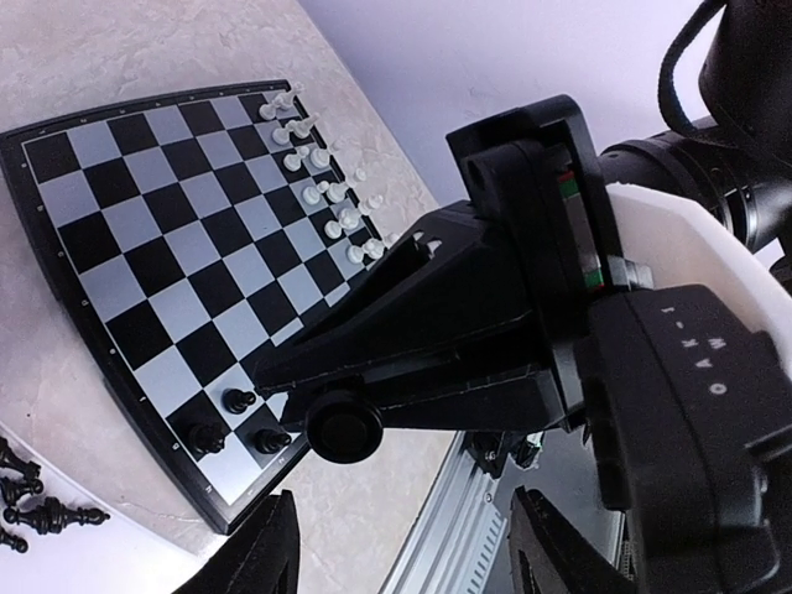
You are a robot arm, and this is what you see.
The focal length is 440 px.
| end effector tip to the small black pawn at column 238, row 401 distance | 0.177 m |
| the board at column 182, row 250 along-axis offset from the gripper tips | 0.182 m |
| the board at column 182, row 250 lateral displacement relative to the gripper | left by 0.138 m |
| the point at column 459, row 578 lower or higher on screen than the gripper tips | lower |
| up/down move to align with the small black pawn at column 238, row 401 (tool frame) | down by 0.075 m |
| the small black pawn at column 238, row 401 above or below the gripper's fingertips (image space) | above |
